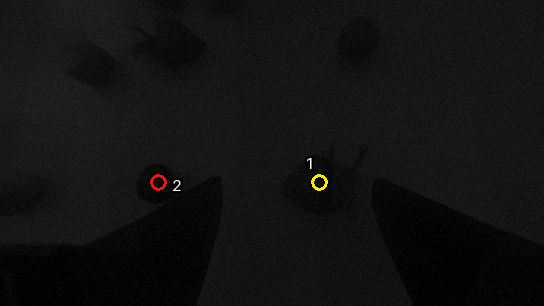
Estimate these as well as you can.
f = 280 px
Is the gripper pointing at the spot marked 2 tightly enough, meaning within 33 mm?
no
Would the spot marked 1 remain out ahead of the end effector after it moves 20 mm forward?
yes
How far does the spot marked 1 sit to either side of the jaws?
right: 14 mm
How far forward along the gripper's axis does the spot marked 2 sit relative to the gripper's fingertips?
52 mm
